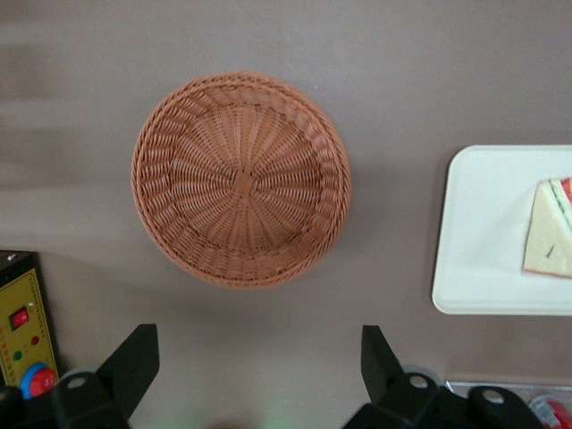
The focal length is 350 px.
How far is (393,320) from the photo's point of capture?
573mm

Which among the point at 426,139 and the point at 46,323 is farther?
the point at 46,323

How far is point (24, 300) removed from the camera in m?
0.536

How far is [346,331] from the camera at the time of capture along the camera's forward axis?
58.3 cm

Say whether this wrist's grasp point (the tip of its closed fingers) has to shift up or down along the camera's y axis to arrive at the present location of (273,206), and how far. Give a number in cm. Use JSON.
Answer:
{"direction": "up", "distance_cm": 7.2}

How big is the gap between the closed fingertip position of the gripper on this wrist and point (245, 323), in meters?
0.446

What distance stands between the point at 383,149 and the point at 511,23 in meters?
0.214

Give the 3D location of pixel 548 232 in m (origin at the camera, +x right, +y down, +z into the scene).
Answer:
(0.387, 0.020, 0.513)

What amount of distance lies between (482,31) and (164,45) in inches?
16.15

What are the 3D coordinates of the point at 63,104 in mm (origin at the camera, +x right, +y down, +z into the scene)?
(-318, -163, 487)

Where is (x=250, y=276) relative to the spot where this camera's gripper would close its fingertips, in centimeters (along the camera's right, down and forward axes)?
(-4.3, 3.1, 34.2)

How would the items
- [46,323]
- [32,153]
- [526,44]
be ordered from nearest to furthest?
[526,44], [32,153], [46,323]

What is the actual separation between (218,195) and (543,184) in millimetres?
466

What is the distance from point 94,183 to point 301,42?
1.197 ft

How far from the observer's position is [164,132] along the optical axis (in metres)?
0.457

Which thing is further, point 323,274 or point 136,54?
point 323,274

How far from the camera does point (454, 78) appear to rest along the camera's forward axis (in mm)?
454

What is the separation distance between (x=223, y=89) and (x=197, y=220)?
0.193 m

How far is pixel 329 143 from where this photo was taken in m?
0.429

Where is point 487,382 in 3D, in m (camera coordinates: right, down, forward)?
(0.349, 0.285, 0.603)

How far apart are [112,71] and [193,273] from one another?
0.988 feet

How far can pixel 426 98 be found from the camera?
46.4 centimetres

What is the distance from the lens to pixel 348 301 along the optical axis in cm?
56.5

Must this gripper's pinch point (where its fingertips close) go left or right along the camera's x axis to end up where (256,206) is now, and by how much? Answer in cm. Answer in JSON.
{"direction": "left", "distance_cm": 3.4}

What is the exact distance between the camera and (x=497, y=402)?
9.2cm

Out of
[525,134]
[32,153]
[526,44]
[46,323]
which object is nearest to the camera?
[526,44]

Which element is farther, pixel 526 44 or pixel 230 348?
pixel 230 348
